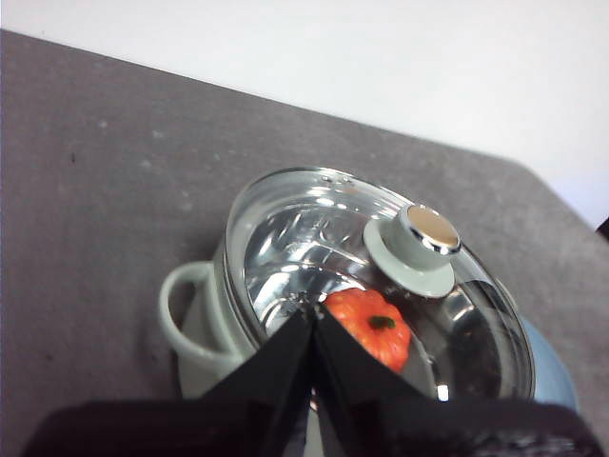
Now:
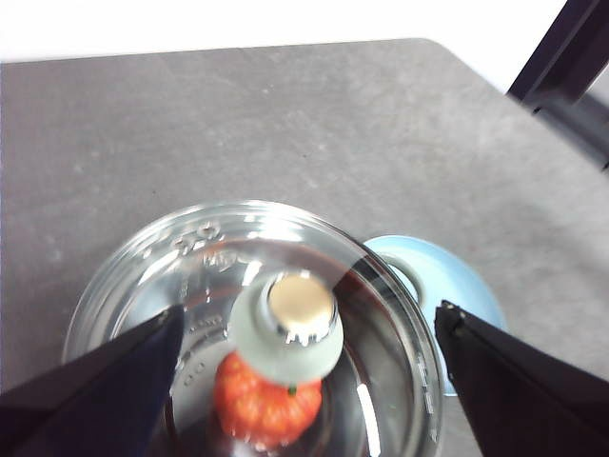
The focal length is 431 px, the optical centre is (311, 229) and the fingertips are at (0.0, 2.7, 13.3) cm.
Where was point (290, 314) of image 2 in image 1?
[424, 228]
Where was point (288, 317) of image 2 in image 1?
[421, 230]
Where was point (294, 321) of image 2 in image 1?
[426, 234]
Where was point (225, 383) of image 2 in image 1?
[328, 308]
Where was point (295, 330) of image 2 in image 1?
[427, 238]
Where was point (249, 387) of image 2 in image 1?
[350, 315]
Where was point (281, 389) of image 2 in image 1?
[381, 322]
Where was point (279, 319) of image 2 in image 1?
[415, 227]
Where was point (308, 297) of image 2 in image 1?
[437, 225]
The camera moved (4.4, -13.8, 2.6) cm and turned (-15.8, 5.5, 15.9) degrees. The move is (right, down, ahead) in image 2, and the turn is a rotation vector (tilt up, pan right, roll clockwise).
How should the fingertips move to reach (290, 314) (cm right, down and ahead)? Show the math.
Same point in image 1: (424, 228)
Lens distortion: small
Corrected for the turn = (424, 228) rotated by (15.8, -5.5, -15.9) degrees = (364, 82)
Disparity in y = 82 - 314 = -232 px
Pixels from centre = 82 - 229 = -147 px
Depth = (focal length * move down - pixels from centre * move ahead) / disparity = (431 * (-13.8) - (-147) * 2.6) / (-232) = (-5947.8 - (-382.2)) / (-232) = -5565.6 / (-232) = 24.0 cm
Right of the camera = (x - centre x) * depth / focal length = (290 - 311) * 24.0 / 431 = -1.2 cm
Down from the camera = (y - centre y) * depth / focal length = (314 - 229) * 24.0 / 431 = 4.7 cm
Offset = (right, down, depth) - fingertips = (-1.2, 4.7, 24.0) - (0.0, 2.7, 13.3) = (-1.2, 2.0, 10.7) cm
Between the fingers? no
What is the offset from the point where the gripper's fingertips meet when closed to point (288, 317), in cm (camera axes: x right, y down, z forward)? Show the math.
Same point in image 1: (421, 230)
Lens distortion: small
Corrected for the turn = (421, 230) rotated by (15.8, -5.5, -15.9) degrees = (361, 85)
Disparity in y = 85 - 317 = -232 px
Pixels from centre = 85 - 229 = -144 px
Depth = (focal length * move down - pixels from centre * move ahead) / disparity = (431 * (-13.8) - (-144) * 2.6) / (-232) = (-5947.8 - (-374.4)) / (-232) = -5573.4 / (-232) = 24.0 cm
Right of the camera = (x - centre x) * depth / focal length = (288 - 311) * 24.0 / 431 = -1.3 cm
Down from the camera = (y - centre y) * depth / focal length = (317 - 229) * 24.0 / 431 = 4.9 cm
Offset = (right, down, depth) - fingertips = (-1.3, 4.9, 24.0) - (0.0, 2.7, 13.3) = (-1.3, 2.2, 10.7) cm
Between the fingers? no
